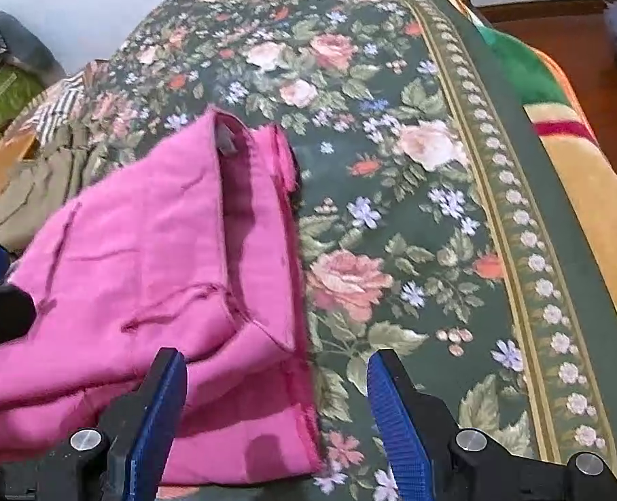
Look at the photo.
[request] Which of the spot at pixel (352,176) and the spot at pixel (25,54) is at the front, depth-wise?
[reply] spot at pixel (352,176)
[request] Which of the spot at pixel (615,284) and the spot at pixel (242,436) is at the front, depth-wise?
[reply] spot at pixel (242,436)
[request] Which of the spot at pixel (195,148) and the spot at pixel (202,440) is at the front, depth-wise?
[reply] spot at pixel (202,440)
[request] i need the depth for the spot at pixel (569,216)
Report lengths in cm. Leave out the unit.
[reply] 23.8
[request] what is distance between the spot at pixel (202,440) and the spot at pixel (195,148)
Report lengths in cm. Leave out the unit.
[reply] 15.0
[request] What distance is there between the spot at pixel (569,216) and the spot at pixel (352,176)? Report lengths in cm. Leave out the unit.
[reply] 15.9
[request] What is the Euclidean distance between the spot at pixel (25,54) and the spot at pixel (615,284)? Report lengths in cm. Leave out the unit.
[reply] 199.8
